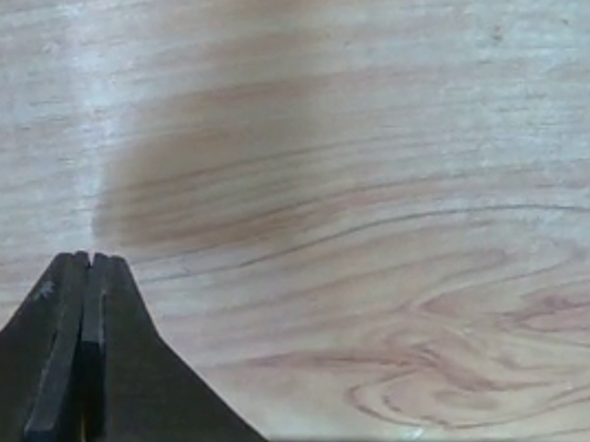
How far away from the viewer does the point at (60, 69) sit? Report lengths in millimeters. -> 145
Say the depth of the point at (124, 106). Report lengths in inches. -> 5.8
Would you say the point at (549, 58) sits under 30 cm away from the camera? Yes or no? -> Yes
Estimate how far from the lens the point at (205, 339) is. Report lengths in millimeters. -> 166
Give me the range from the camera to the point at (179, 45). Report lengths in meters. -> 0.143
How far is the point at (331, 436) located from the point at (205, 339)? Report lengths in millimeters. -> 28
